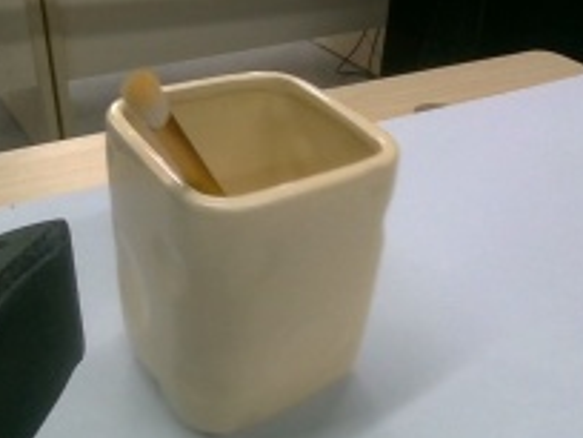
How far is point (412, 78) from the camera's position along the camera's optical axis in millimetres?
598

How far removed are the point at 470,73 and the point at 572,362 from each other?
40.6 cm

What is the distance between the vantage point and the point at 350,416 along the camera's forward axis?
0.25 metres

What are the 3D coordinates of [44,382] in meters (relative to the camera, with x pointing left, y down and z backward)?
(0.031, 0.020, -0.080)

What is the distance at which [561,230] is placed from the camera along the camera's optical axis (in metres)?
0.37

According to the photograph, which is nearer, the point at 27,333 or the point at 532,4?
the point at 27,333

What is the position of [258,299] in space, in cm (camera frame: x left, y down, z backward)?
(1.0, 2.5, -19.7)

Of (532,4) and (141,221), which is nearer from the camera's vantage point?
(141,221)

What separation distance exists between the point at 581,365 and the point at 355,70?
192.4 cm

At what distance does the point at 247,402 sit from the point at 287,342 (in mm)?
28

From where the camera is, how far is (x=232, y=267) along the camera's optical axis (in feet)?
0.60

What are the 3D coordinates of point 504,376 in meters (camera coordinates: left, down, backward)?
(-0.095, 0.070, -0.275)

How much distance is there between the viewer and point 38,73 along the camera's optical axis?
1.39 meters

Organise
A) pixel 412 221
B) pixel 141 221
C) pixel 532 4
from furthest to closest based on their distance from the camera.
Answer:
pixel 532 4 → pixel 412 221 → pixel 141 221

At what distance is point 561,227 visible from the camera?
37.5 centimetres

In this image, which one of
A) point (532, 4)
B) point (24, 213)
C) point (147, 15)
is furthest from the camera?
point (147, 15)

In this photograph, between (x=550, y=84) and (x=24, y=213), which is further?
(x=550, y=84)

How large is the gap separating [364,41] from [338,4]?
261 millimetres

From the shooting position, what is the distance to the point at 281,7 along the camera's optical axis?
5.602 ft

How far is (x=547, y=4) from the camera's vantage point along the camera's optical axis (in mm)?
1329

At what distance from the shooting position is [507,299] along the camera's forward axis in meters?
0.32

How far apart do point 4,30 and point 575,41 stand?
121.2 cm

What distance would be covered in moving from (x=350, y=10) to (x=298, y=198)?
70.96 inches
